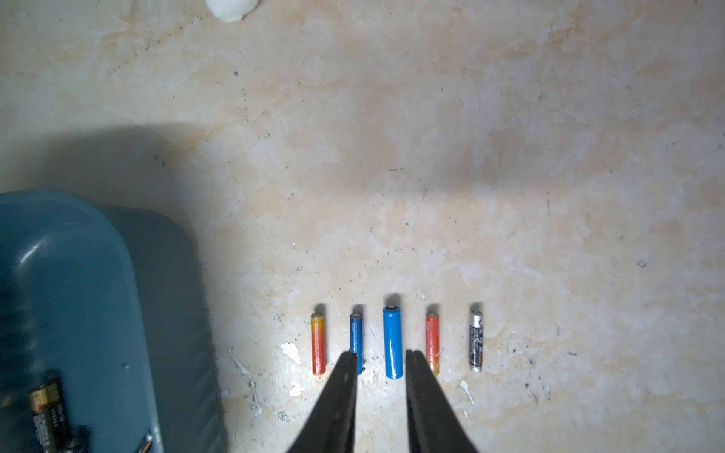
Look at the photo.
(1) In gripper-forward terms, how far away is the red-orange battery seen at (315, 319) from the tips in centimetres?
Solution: 8.0 cm forward.
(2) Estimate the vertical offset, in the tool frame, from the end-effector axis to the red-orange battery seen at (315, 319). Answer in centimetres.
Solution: You'd move 6.1 cm down.
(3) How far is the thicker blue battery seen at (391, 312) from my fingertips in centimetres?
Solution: The gap is 9.9 cm.
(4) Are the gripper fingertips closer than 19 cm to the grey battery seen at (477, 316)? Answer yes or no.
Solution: Yes.
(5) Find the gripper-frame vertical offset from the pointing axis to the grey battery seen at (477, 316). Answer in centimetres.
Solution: Shift 6.1 cm down.
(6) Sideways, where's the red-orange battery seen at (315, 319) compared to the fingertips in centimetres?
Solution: Roughly 4.2 cm left.
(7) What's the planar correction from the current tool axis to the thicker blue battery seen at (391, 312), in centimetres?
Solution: It's 1.6 cm right and 5.4 cm down.
